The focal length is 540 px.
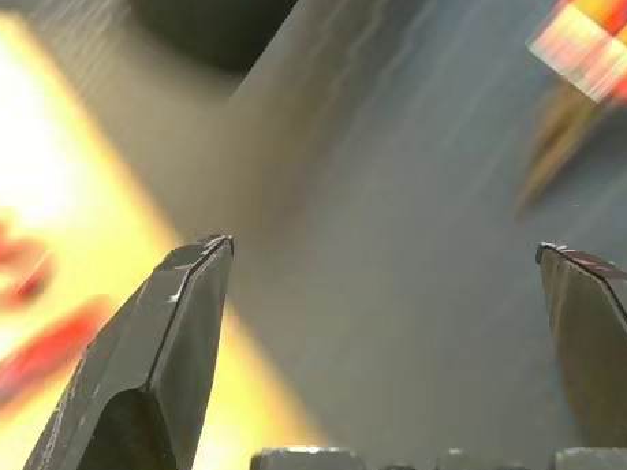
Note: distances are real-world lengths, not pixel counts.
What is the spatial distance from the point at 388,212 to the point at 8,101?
388 millimetres

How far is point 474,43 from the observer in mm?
248

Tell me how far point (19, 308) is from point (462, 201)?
283 mm

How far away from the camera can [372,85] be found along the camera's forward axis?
29.0 centimetres

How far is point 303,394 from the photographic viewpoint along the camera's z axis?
0.366 metres

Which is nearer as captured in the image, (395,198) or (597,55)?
(597,55)

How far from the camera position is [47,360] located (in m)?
0.319

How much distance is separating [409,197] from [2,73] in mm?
439

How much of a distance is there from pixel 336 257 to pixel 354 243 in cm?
1.7

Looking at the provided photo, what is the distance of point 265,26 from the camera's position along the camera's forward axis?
0.234m

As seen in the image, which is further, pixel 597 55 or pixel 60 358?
pixel 60 358

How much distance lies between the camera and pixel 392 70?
0.280 meters

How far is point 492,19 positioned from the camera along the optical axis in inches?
9.46

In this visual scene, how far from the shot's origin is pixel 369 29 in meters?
0.286

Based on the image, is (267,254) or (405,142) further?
(267,254)

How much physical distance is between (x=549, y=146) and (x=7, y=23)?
58.1cm

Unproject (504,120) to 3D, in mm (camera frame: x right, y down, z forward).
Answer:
(87, -52, 244)

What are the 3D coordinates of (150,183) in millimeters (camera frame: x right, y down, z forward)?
(-132, -42, 451)

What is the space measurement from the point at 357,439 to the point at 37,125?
0.384 metres

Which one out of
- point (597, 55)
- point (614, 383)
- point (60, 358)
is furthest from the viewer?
point (60, 358)

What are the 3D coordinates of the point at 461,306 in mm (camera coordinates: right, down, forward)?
(75, 36, 275)

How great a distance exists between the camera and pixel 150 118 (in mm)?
434

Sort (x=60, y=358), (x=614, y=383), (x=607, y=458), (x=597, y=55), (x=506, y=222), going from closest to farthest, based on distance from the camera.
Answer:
(x=607, y=458)
(x=614, y=383)
(x=597, y=55)
(x=506, y=222)
(x=60, y=358)
